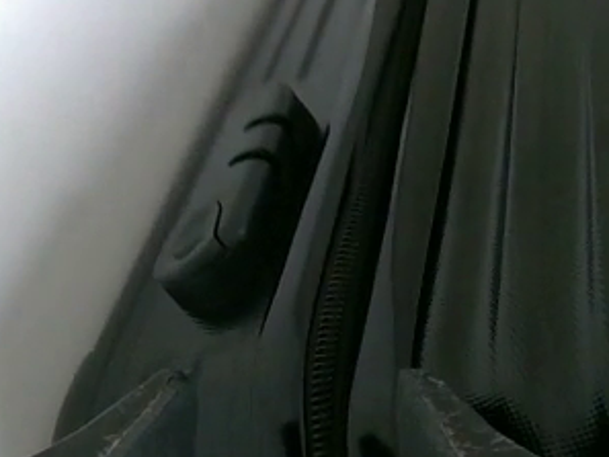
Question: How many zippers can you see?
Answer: One zipper

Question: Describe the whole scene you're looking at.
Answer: This is a close-up of a dark, ribbed case that looks like a suitcase, with a zipper running up its middle. To the left of the zipper is a raised dark plastic piece with curved grooves, and a plain pale surface fills the upper left. Parts of your gripper show along the bottom edge.

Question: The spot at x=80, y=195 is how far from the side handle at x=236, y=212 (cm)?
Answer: 8.9

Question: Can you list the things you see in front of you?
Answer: I see a dark ribbed case with a zipper and a raised plastic piece on it, a pale surface beside it, and the tips of my gripper at the bottom.

